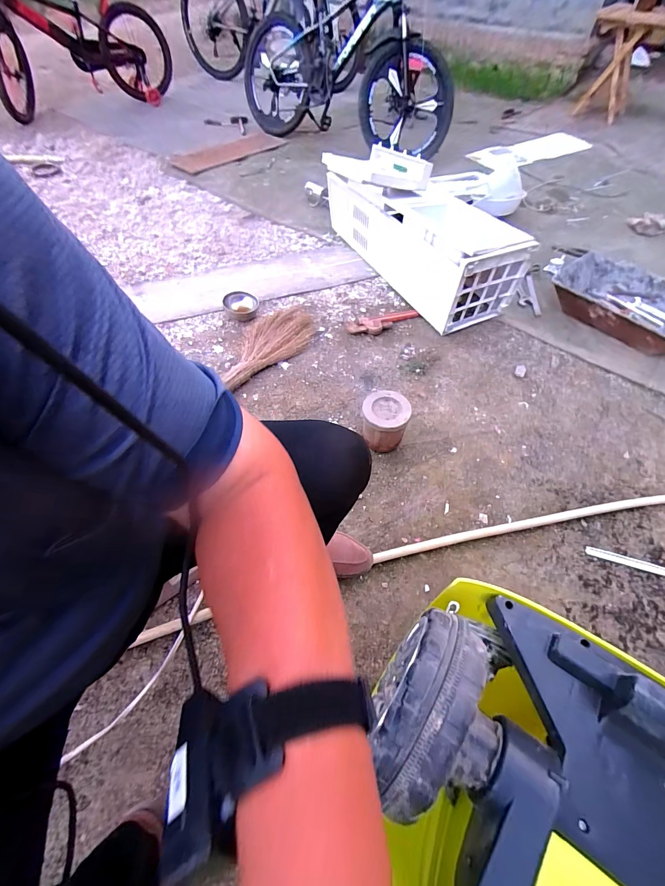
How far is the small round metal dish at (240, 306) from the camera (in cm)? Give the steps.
Endpoints: (223, 306), (259, 306)
Actual size ≈ 14.2 cm
Size in the image = 259 - 223 = 36 px
Focal length ≈ 340 px
Distance = focal length × actual size / size in the image = 340 × 14.2 / 36 = 134.1 cm
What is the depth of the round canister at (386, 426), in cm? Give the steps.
Endpoints: (386, 390), (386, 453)
Actual size ≈ 17.6 cm
Size in the image = 453 - 390 = 63 px
Distance = focal length × actual size / size in the image = 340 × 17.6 / 63 = 95.0 cm
